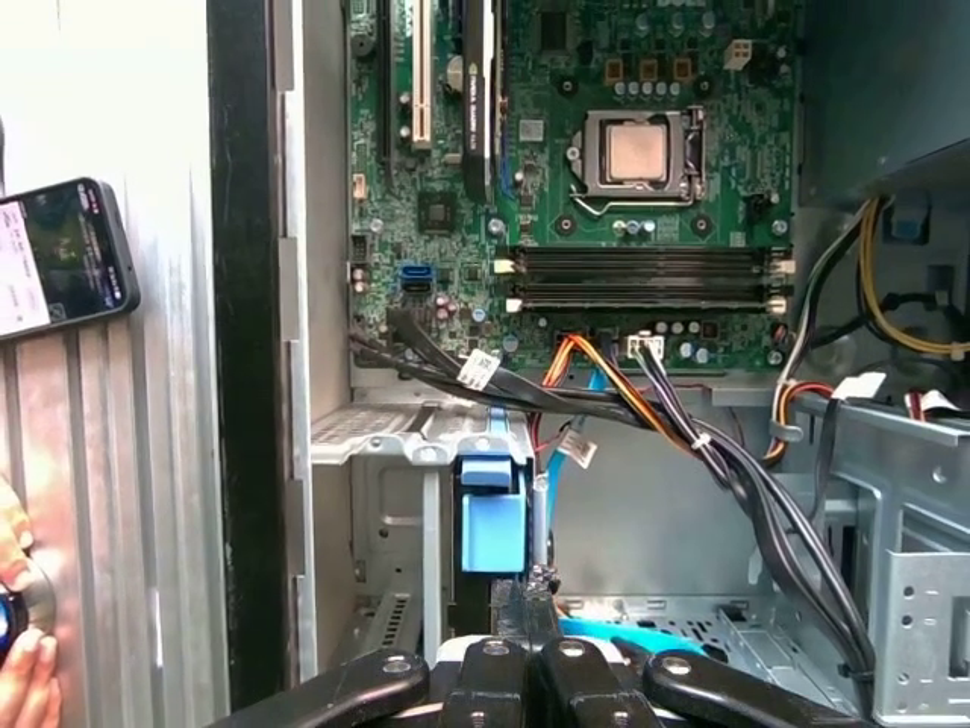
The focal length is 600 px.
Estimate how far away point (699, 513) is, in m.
0.36
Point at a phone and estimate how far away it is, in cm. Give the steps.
Position in the image: (52, 257)
Edges: (40, 188), (72, 324)
Span in pixels = sqrt((72 - 40)^2 + (324 - 188)^2) = 140 px
Real span ≈ 7.9 cm
Distance from the camera = focal length * real span / span in pixels = 600 * 7.9 / 140 = 33.9 cm
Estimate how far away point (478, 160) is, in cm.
26.2
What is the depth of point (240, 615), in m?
0.19
